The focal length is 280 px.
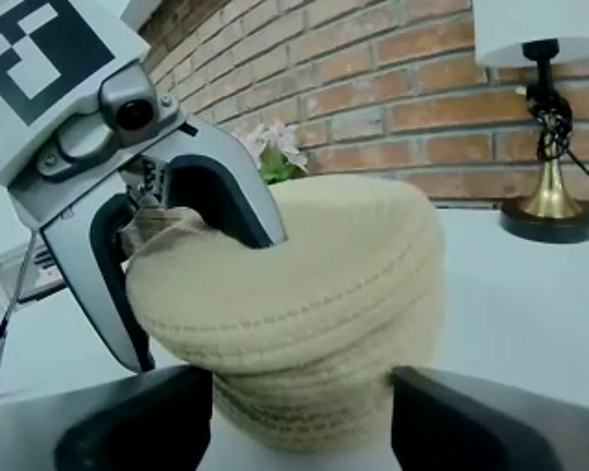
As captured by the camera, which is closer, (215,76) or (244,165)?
(244,165)

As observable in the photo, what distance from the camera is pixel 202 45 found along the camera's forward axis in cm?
68.9

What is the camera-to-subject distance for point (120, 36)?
0.109 metres

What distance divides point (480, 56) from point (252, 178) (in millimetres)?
304

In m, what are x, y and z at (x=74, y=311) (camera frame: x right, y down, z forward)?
(-0.317, 0.109, 0.337)

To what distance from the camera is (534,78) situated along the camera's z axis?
0.970 ft

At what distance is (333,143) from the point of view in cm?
55.6

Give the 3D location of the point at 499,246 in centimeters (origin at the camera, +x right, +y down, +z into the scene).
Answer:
(23.5, 1.3, 28.0)

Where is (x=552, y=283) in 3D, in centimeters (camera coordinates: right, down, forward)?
(23.0, 4.3, 19.6)

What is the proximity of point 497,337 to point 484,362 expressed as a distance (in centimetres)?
2.9

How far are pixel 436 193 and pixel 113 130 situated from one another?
0.480 metres

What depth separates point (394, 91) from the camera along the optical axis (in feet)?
1.444

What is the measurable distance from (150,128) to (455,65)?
449 millimetres

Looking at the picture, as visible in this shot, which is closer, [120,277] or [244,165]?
[120,277]

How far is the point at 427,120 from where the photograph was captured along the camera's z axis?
42.4 centimetres

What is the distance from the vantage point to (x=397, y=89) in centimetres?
43.4

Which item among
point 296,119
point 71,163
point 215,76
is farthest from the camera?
point 215,76

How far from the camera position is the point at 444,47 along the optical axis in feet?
1.182

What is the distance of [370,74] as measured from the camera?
0.454 meters

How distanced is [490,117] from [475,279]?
28.5cm

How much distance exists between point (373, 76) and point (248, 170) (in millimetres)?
407

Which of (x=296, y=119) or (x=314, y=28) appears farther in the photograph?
(x=296, y=119)

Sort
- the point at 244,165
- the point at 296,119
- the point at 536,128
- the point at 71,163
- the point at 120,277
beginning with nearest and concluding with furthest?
the point at 71,163, the point at 120,277, the point at 244,165, the point at 536,128, the point at 296,119
